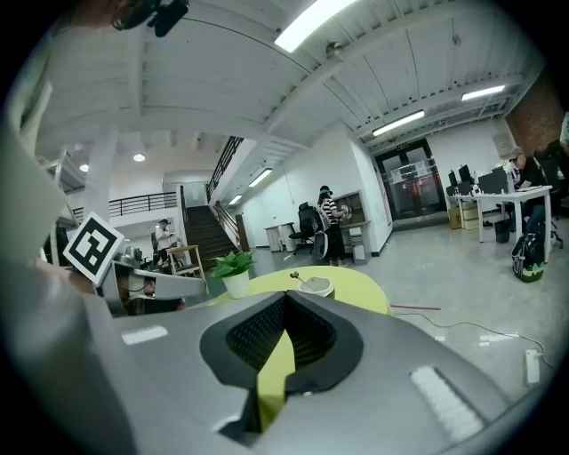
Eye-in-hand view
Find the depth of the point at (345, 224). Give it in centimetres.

Roughly 249.8 centimetres from the viewpoint.

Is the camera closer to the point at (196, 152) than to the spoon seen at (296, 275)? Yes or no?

No.

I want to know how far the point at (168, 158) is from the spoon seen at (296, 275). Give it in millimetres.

I get 9013 millimetres.

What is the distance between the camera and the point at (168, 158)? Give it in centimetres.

Somewhere near 541.5 centimetres.

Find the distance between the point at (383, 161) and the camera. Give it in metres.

Around 3.411 metres.

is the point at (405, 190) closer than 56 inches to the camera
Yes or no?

No.

